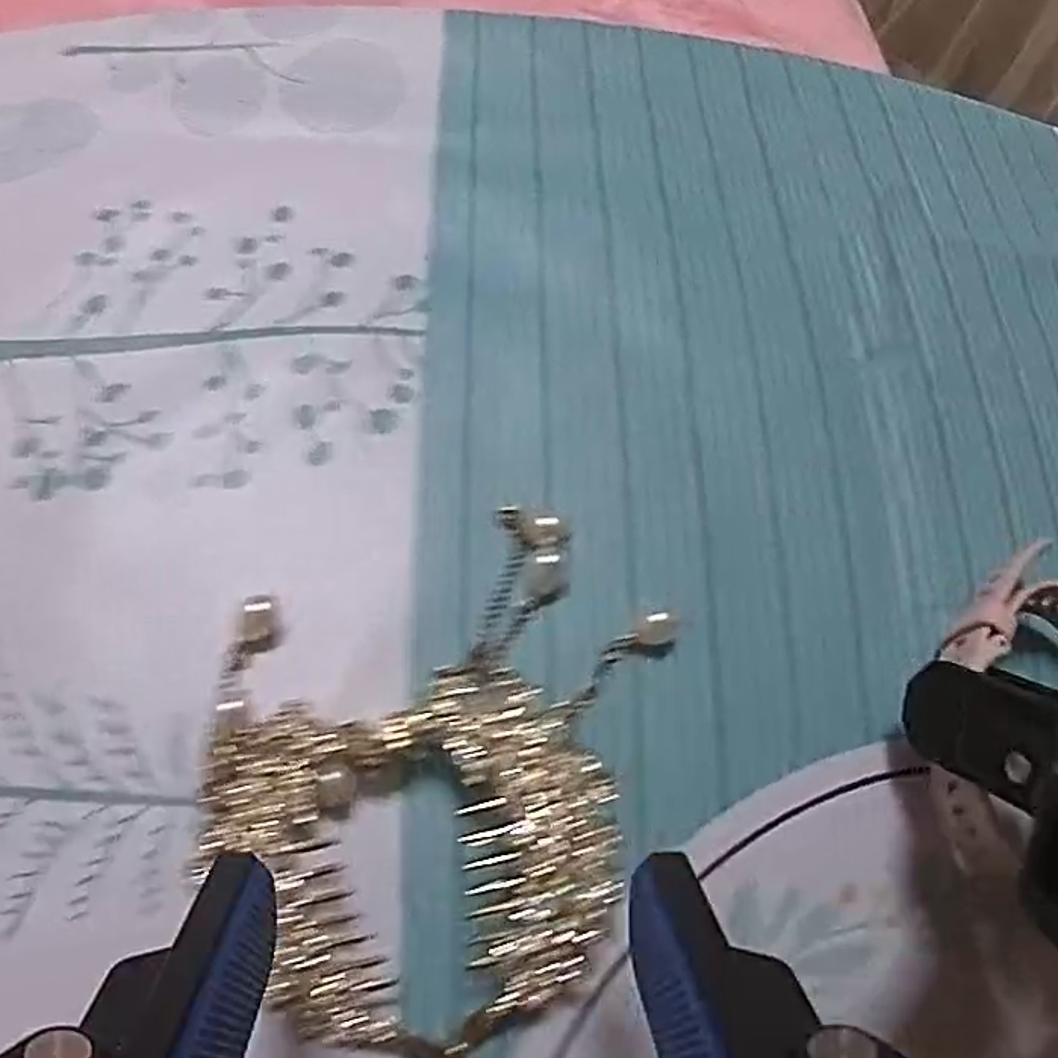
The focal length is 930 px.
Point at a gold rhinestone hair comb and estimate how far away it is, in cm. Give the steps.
Position in the image: (542, 846)
Endpoints: (209, 746), (618, 836)
Size in pixels = √((618 − 209)² + (836 − 746)²) = 419 px
True size ≈ 7.6 cm
Depth = focal length × true size ÷ size in pixels = 930 × 7.6 ÷ 419 = 16.9 cm
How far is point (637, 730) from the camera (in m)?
0.174
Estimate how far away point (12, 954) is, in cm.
14.8
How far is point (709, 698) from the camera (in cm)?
17.7
